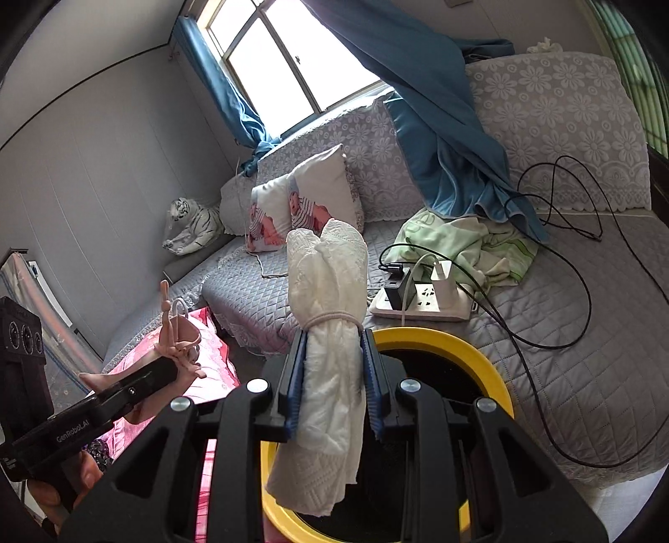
Distance from the spot at (x=117, y=300) to the spot at (x=311, y=217), in mm? Answer in JSON.
Answer: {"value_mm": 2101}
Depth check: is the spot at (x=117, y=300) in front of the spot at (x=313, y=467) from the camera's point of view? Answer in JSON.
Answer: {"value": false}
Tell me the distance between the camera and the spot at (x=311, y=217). Use mm. Answer in JSON.
Answer: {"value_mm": 1005}
Need depth of the spot at (x=320, y=277) from the camera. Use mm. Answer in JSON.
Answer: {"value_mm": 141}
